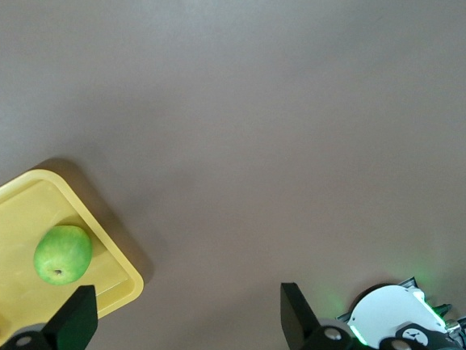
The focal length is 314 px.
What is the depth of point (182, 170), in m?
0.481
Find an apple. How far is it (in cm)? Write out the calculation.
Pixel: (62, 255)
Opposite edges: (63, 225), (63, 284)
Span in the image = 284 − 225 = 59 px
Real span ≈ 8.2 cm
Depth = focal length × real span ÷ span in the image = 314 × 8.2 ÷ 59 = 43.6 cm
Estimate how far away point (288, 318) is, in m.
0.135
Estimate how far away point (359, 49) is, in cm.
45.8
